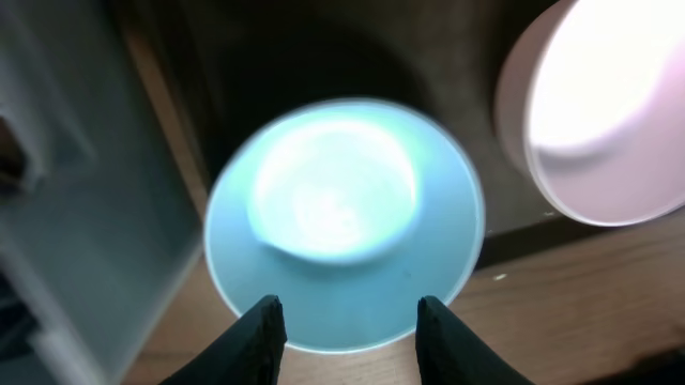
> How far back from the lens is the spot at pixel column 243, row 233?
~169 mm
> How far back from the lens is the spot at pixel column 382, row 304?
~184 mm
> How far back from the lens is the spot at pixel column 46, row 358?
~89 mm
> How far back from the lens is the spot at pixel column 146, row 143?
~148 mm
> How far back from the lens is the spot at pixel column 387, row 225?
~198 mm
> How far back from the lens is the spot at pixel column 473, row 85?
~180 mm
